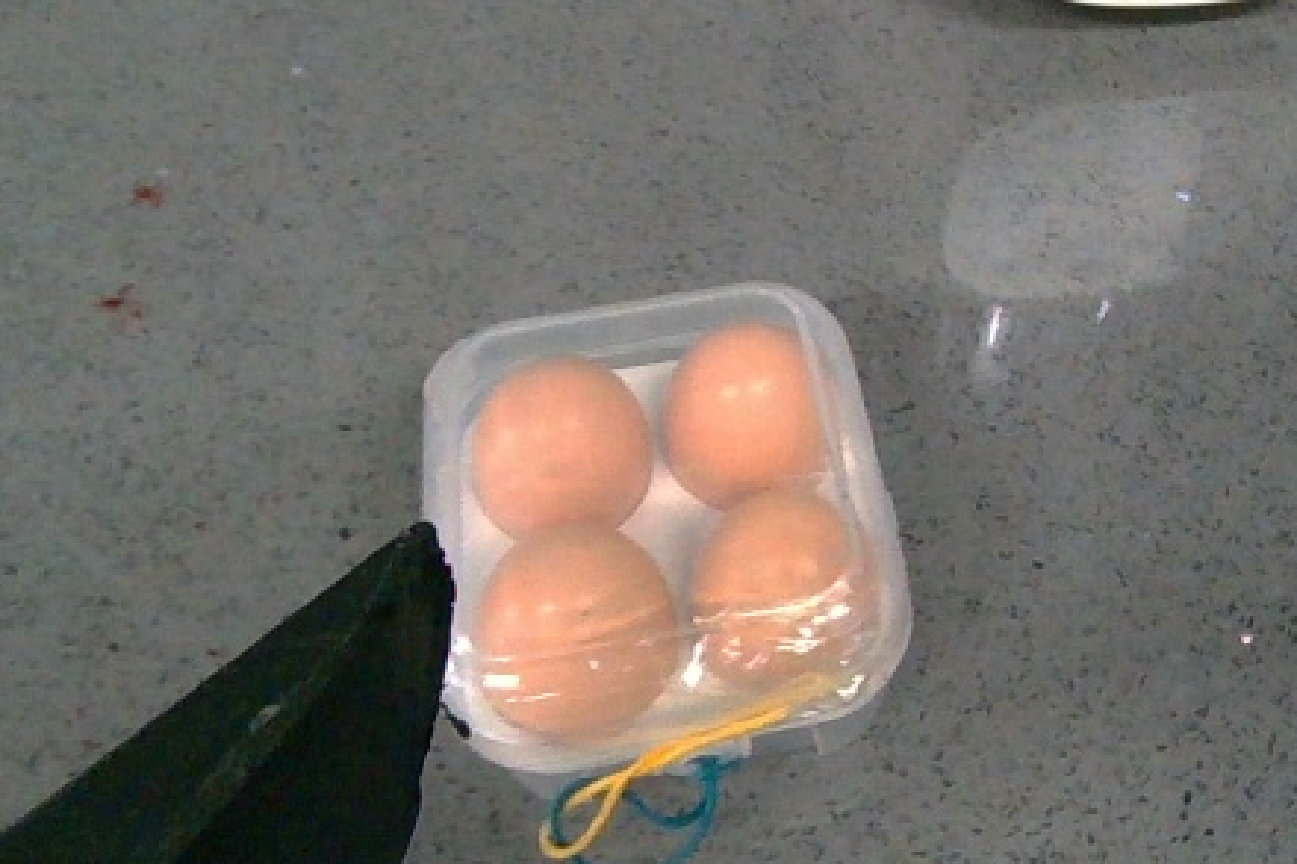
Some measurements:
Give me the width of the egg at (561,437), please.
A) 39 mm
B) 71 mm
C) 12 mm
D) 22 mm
A

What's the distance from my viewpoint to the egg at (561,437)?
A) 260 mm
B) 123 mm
A

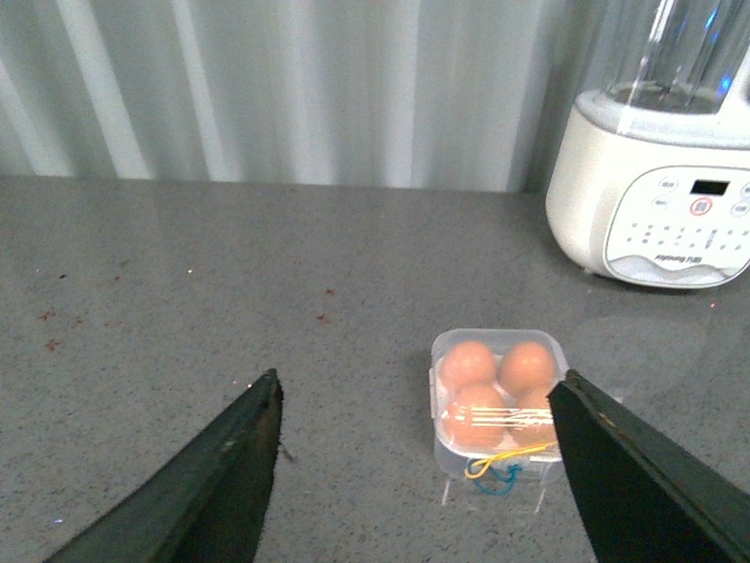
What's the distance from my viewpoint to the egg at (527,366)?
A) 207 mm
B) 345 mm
B

